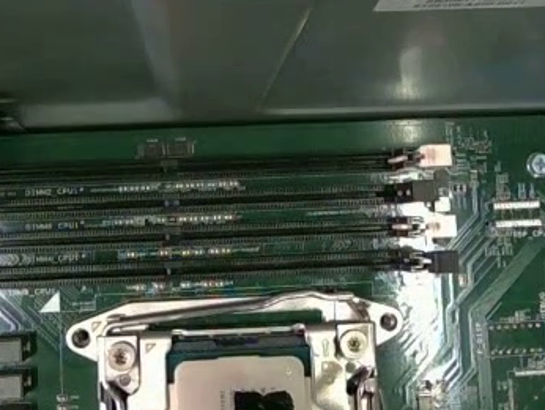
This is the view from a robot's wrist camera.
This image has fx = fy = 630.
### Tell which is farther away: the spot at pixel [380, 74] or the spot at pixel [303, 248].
The spot at pixel [303, 248] is the more distant one.

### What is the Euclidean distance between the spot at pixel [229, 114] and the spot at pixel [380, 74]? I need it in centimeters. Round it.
approx 5 cm

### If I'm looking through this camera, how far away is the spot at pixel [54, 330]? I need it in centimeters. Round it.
Around 19 cm.

